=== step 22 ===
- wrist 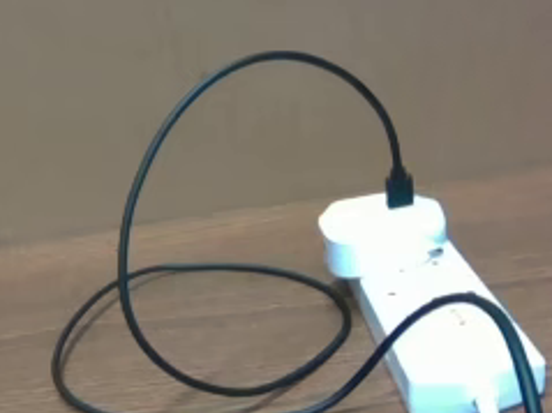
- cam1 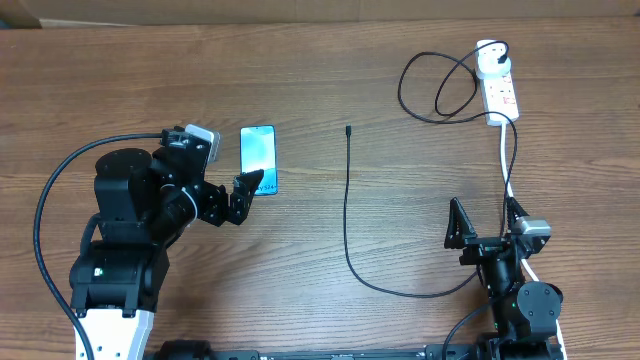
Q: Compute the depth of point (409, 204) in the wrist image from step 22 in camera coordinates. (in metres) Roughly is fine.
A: approx. 0.47 m
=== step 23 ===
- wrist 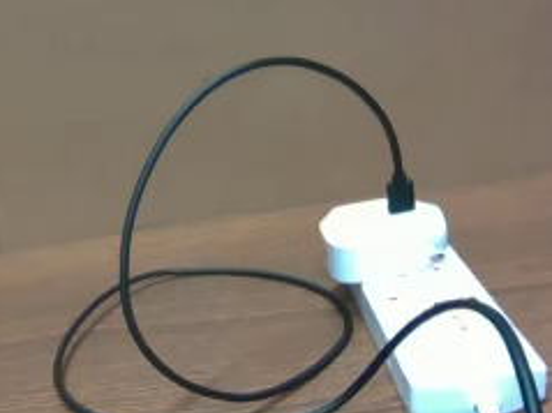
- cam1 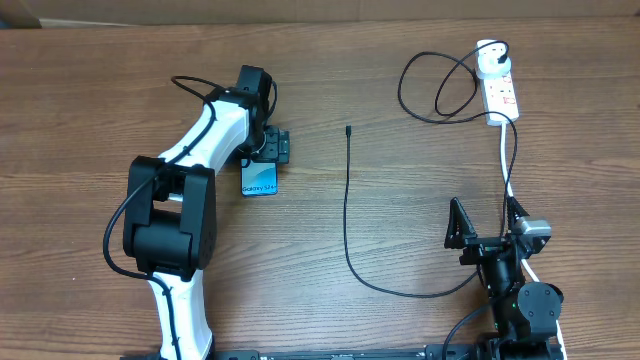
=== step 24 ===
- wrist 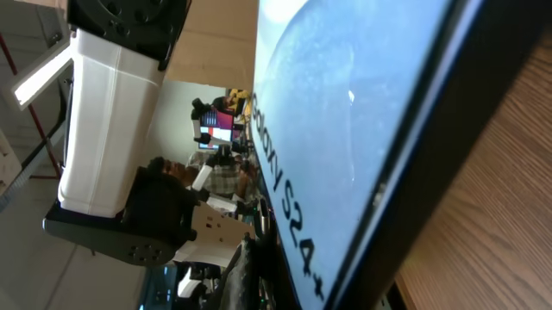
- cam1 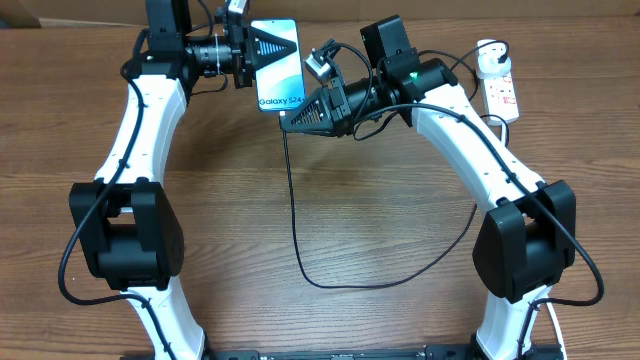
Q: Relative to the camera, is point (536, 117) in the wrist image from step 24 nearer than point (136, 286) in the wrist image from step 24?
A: yes
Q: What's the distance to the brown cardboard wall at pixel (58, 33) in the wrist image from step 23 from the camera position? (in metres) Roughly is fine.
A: approx. 0.57 m
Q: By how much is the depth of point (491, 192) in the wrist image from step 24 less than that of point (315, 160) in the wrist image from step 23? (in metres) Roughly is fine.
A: 0.33 m
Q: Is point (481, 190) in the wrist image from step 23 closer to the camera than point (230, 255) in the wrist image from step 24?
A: no
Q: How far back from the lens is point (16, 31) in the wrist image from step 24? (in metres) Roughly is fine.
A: approx. 2.98 m
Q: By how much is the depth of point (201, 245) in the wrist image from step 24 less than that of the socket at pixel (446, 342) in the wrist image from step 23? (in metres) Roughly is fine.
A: 0.08 m
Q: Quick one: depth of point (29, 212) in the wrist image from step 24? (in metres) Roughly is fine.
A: approx. 3.28 m
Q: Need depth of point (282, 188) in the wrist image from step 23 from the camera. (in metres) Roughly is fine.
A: approx. 0.64 m
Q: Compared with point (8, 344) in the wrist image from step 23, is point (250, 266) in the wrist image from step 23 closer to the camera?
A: no
